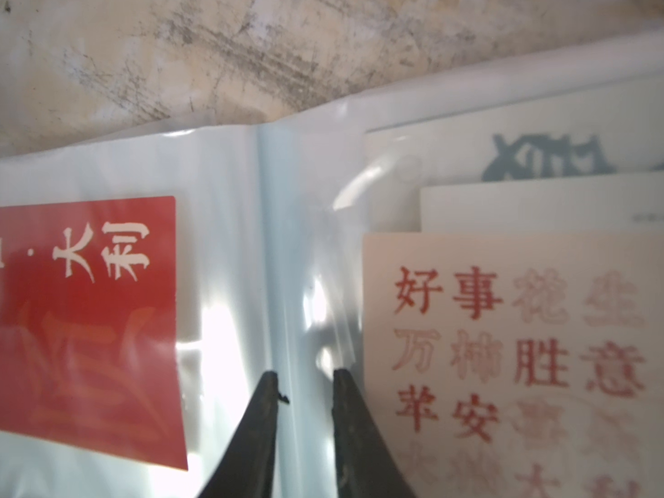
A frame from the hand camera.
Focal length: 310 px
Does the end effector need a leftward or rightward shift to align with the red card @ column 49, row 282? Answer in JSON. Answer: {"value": "left"}
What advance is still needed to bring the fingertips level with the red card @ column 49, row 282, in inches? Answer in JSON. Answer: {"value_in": 1.3}
